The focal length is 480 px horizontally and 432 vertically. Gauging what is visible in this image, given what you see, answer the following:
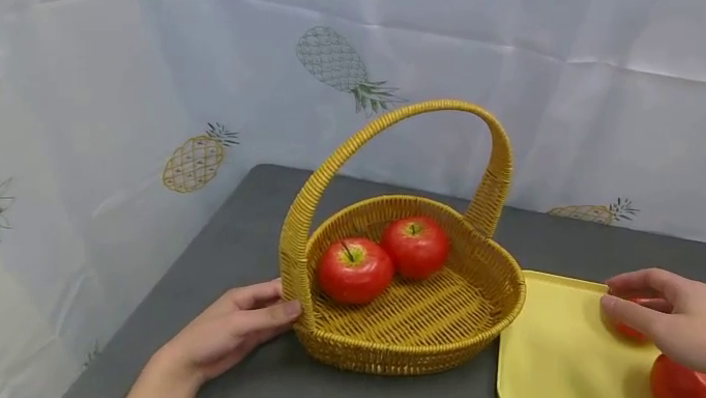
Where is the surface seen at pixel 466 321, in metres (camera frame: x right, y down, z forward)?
(0.134, 0.161, 0.544)

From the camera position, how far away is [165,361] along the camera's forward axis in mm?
428

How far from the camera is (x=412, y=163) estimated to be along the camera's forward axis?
722 millimetres

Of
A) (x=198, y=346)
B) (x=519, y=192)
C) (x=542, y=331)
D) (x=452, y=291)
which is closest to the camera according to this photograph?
(x=198, y=346)

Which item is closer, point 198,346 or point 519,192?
point 198,346

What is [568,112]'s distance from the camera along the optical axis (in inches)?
23.28

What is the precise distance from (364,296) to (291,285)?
125 millimetres

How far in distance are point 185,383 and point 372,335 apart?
19.7cm

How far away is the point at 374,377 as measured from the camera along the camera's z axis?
1.630ft

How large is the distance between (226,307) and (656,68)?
54.9cm

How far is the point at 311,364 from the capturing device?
20.18 inches

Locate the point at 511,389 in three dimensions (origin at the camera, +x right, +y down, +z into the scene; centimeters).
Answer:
(16.4, 22.0, 46.6)

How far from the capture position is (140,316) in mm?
550

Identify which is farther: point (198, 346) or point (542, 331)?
point (542, 331)

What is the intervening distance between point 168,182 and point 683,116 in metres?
0.725

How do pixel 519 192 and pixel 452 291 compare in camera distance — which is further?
pixel 519 192

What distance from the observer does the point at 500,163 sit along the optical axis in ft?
1.621

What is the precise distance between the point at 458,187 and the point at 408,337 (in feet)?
0.930

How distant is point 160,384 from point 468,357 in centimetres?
29.6

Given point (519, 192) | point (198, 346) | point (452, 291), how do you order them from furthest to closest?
point (519, 192) > point (452, 291) > point (198, 346)

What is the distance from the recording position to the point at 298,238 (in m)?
0.380

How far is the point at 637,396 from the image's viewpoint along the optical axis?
46.0 cm

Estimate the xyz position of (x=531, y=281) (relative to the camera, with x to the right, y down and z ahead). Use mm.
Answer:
(235, 121, 598)
